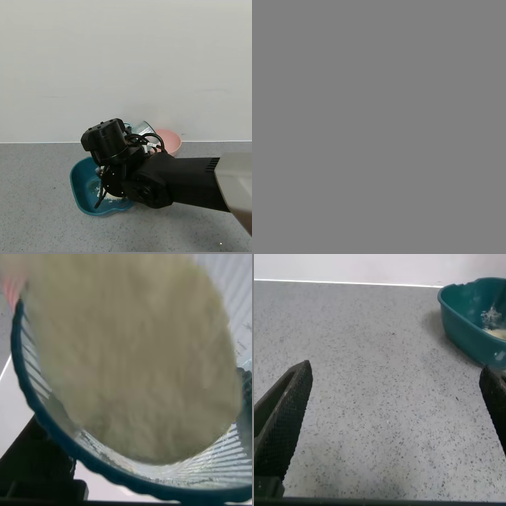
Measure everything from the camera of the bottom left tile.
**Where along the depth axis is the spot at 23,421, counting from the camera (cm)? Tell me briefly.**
Relative to the camera, the spot at 23,421 sits at a depth of 68.1 cm.

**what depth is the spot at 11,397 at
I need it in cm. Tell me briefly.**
Seen from the camera, the spot at 11,397 lies at a depth of 63.2 cm.

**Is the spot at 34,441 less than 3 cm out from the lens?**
no

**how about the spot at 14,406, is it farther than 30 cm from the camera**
yes

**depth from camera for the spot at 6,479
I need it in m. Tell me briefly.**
Relative to the camera, the spot at 6,479 sits at a depth of 0.069 m.

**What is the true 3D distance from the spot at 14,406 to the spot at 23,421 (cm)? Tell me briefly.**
The distance of the spot at 14,406 from the spot at 23,421 is about 5.7 cm.

